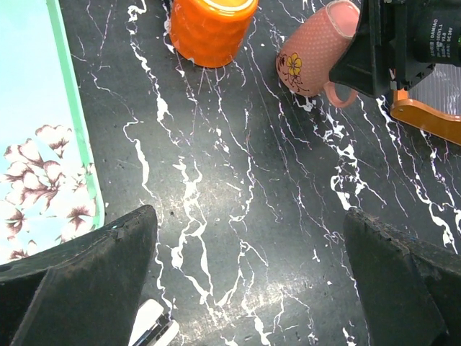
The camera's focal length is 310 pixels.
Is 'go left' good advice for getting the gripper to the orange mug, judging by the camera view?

yes

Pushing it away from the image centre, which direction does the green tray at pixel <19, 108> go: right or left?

left

